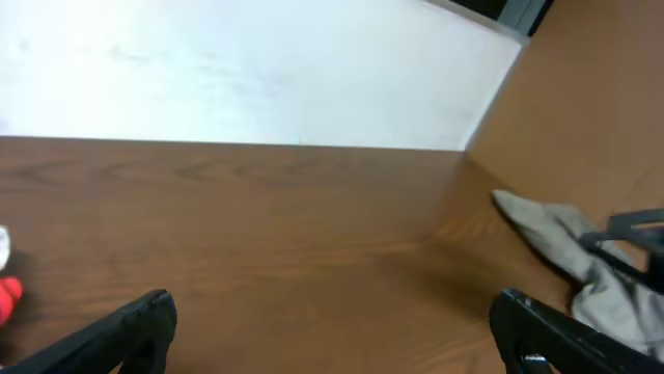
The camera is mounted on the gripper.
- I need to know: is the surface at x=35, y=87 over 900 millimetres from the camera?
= no
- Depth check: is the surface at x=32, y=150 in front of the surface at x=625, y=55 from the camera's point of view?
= yes
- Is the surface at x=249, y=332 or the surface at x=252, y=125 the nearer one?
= surface at x=249, y=332
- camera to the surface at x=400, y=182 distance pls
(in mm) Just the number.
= 789
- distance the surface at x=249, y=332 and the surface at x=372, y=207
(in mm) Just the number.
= 357
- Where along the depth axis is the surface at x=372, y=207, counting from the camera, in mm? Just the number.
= 654
